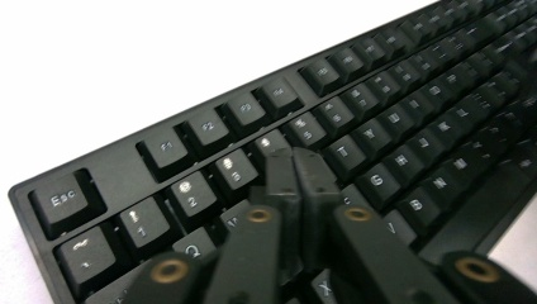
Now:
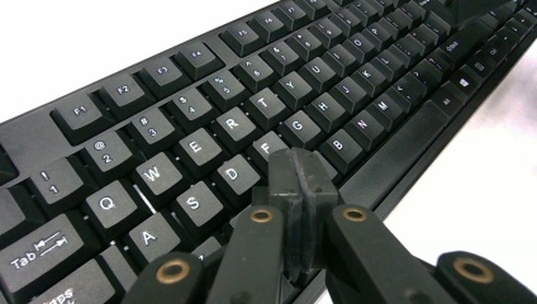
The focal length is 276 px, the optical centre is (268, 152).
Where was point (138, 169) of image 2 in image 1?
[223, 216]
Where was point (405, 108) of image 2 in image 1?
[484, 167]
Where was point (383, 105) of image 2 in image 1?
[462, 163]
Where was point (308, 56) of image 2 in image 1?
[386, 101]
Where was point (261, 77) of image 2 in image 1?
[342, 123]
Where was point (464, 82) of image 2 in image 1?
out of view
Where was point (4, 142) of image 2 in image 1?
[93, 170]
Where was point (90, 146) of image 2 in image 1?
[176, 186]
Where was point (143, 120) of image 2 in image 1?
[227, 162]
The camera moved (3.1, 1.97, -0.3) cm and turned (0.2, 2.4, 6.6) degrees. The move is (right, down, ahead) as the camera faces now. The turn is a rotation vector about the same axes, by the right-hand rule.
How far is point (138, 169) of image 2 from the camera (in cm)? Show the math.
In image 1: (223, 216)
Lens distortion: small
Without the rotation = (223, 216) rotated by (-0.2, -2.4, -6.6) degrees = (219, 223)
Parallax in x = 219 - 138 = 81 px
Pixels from centre = 219 - 268 = -49 px
Depth = (focal length * move right - pixels from centre * move ahead) / parallax = (276 * 3.1 - (-49) * (-0.3)) / 81 = (855.6 - 14.7) / 81 = 840.9 / 81 = 10.4 cm
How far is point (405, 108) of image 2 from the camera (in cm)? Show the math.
In image 1: (484, 167)
Lens distortion: small
Without the rotation = (484, 167) rotated by (-0.2, -2.4, -6.6) degrees = (466, 144)
Parallax in x = 466 - 405 = 61 px
Pixels from centre = 466 - 268 = 198 px
Depth = (focal length * move right - pixels from centre * move ahead) / parallax = (276 * 3.1 - 198 * (-0.3)) / 61 = (855.6 - (-59.4)) / 61 = 915 / 61 = 15.0 cm
